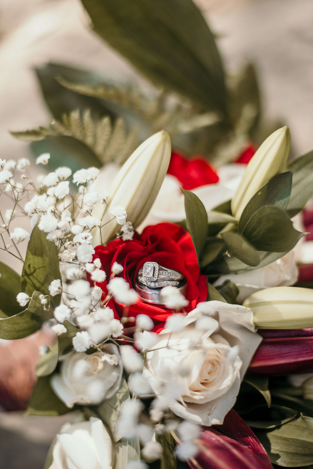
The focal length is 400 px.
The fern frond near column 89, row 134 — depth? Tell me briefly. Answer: Looks like 9.2 inches.
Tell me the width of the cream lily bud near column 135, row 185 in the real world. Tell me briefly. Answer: About 0.8 inches.
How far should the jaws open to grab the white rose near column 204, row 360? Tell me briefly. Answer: I'd put it at 2.0 inches.
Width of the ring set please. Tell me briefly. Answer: About 0.8 inches.
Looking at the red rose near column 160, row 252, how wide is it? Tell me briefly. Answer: Around 2.0 inches across.
